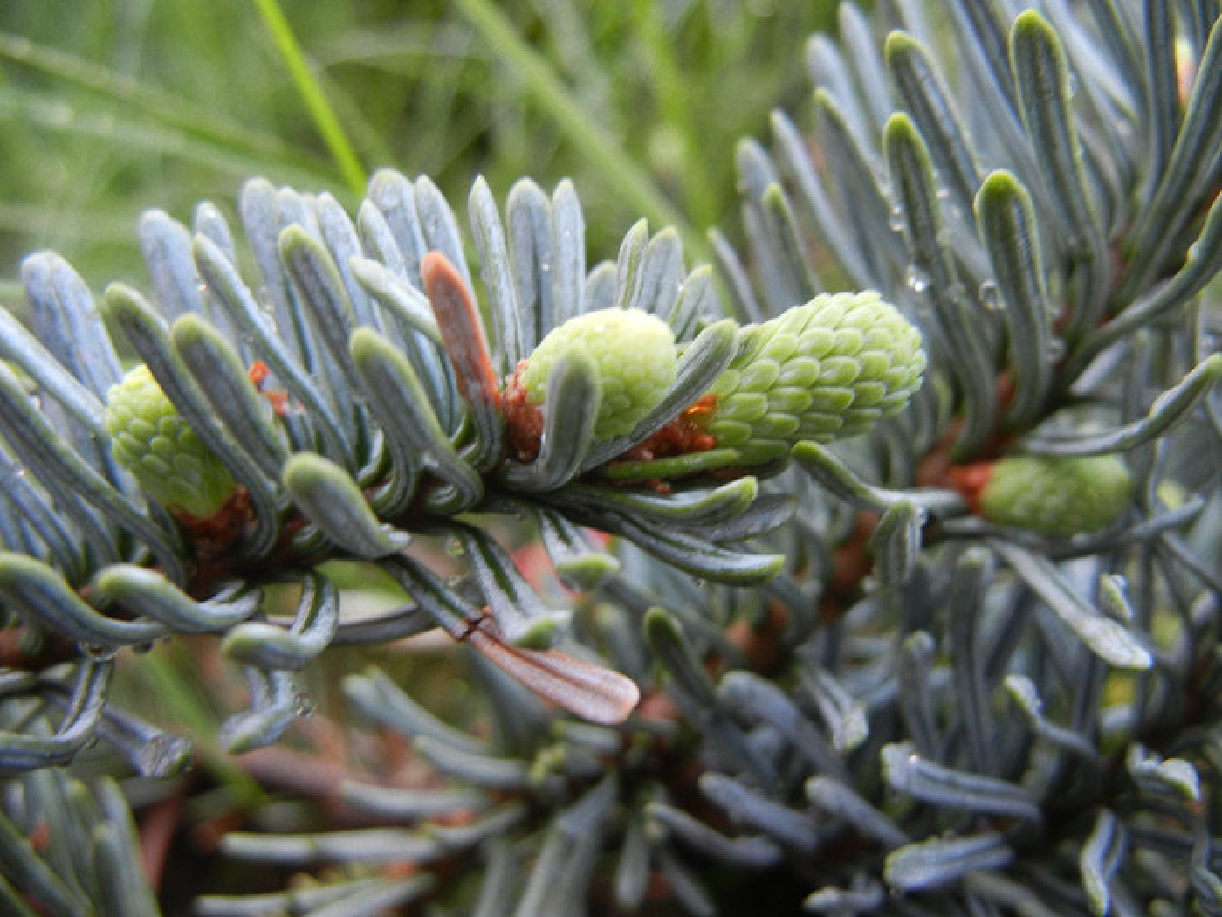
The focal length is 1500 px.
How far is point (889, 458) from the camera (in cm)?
16.1
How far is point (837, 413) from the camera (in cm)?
12.2
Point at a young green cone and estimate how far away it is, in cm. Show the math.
Position in the image: (816, 376)
Endpoints: (704, 430), (915, 327)
Apparent size = √((915 − 704)² + (430 − 327)²) = 235 px
Real size ≈ 1.9 cm
Depth = focal length × real size / apparent size = 1500 × 1.9 / 235 = 12.1 cm
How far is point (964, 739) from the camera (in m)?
0.16
